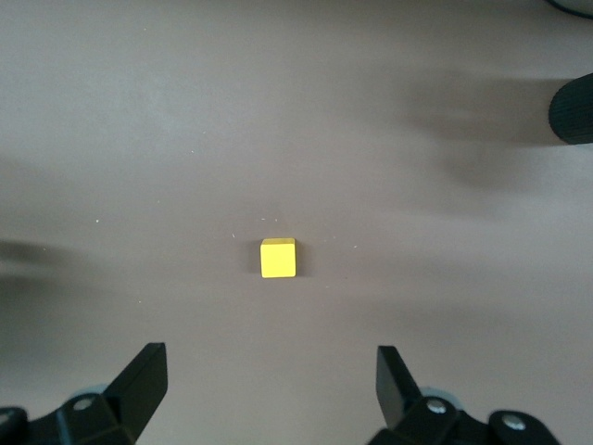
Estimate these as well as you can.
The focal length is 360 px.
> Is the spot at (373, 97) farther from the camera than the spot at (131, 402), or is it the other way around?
The spot at (373, 97)
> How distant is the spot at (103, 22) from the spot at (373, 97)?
About 416 mm
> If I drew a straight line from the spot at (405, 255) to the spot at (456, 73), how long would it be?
About 281 mm
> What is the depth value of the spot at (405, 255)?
About 562 mm
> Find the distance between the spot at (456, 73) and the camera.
About 523 mm
